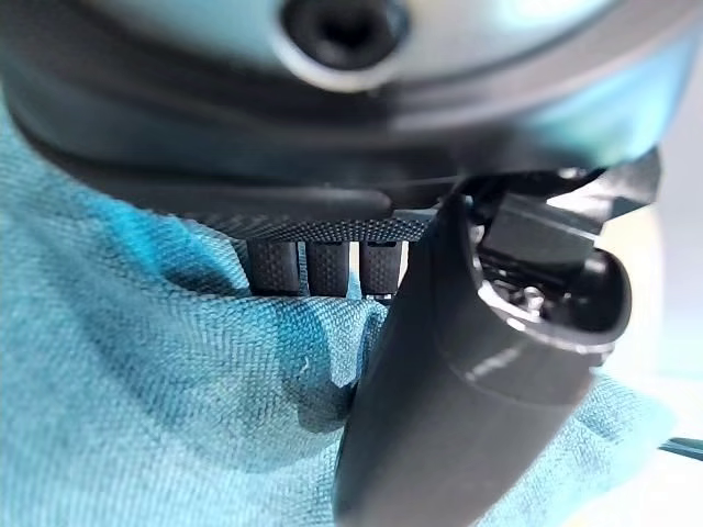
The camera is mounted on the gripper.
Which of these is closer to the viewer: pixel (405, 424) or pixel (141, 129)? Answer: pixel (141, 129)
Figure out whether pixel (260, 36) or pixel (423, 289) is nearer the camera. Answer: pixel (260, 36)
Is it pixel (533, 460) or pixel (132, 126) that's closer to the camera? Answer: pixel (132, 126)
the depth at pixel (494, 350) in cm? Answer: 7.5 cm
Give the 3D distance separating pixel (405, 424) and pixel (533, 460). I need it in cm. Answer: 3.5 cm
